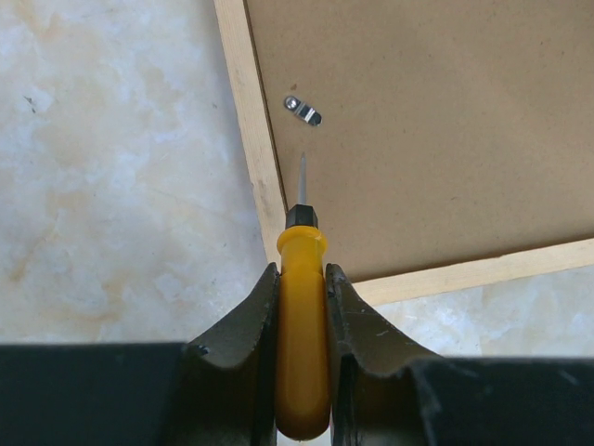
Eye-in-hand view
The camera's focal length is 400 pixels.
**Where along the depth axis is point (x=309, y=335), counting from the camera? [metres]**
0.111 m

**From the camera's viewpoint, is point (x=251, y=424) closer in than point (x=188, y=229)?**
yes

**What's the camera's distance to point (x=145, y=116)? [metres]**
0.230 m

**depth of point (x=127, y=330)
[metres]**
0.246 m

